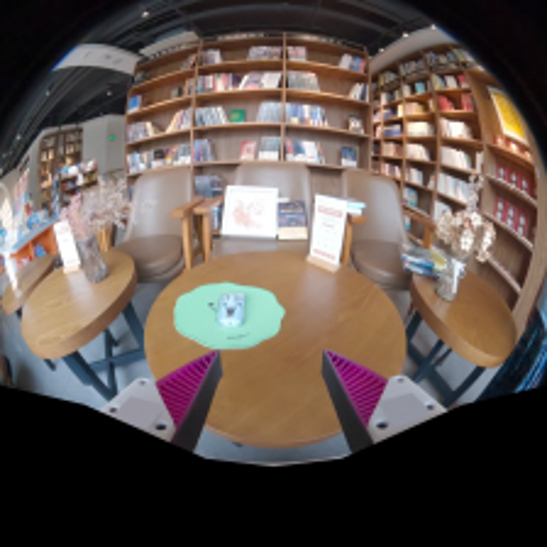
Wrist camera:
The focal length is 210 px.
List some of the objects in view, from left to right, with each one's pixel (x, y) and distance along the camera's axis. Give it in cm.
- brown leather chair: [159, 225]; 118.4 cm
- green mouse pad: [194, 313]; 45.4 cm
- light blue computer mouse: [230, 306]; 46.5 cm
- white framed picture: [250, 211]; 114.0 cm
- round wooden side table: [274, 391]; 30.4 cm
- brown leather chair: [289, 179]; 117.9 cm
- dark book: [291, 216]; 113.6 cm
- white sign with stand: [330, 213]; 59.1 cm
- brown leather chair: [377, 242]; 116.7 cm
- glass vase: [448, 282]; 49.4 cm

